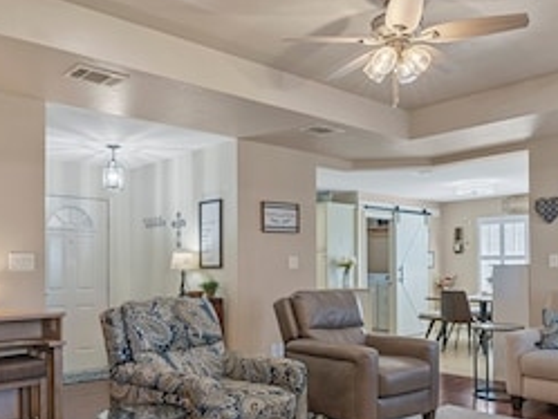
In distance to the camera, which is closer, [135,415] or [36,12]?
[135,415]

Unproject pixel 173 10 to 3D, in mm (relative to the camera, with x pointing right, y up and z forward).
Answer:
(-609, 1115, 3468)

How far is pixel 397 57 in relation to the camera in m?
3.31

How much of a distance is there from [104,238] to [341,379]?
3961 millimetres

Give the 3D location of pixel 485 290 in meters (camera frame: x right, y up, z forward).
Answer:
(3.43, -1.40, 10.04)

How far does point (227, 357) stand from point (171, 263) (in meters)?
2.83

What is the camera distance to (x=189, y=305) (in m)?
3.71

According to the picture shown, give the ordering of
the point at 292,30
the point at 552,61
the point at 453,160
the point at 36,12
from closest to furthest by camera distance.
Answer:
the point at 36,12
the point at 292,30
the point at 552,61
the point at 453,160

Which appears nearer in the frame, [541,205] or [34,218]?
[34,218]

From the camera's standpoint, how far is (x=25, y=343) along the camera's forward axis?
12.1 ft

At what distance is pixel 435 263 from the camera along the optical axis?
11.0m

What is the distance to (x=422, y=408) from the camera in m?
4.18

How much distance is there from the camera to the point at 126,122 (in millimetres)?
5210

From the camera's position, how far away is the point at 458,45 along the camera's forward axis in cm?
411

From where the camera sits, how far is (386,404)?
12.9 feet

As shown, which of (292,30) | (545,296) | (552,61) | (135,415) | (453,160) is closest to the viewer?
(135,415)

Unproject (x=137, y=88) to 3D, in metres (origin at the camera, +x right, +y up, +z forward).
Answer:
(-0.94, 0.77, 3.94)

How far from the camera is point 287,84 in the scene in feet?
15.0

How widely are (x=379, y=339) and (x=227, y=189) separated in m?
2.20

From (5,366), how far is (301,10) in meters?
2.71

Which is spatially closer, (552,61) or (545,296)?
(552,61)

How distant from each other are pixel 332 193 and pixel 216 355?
5.58 metres

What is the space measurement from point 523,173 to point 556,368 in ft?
13.5
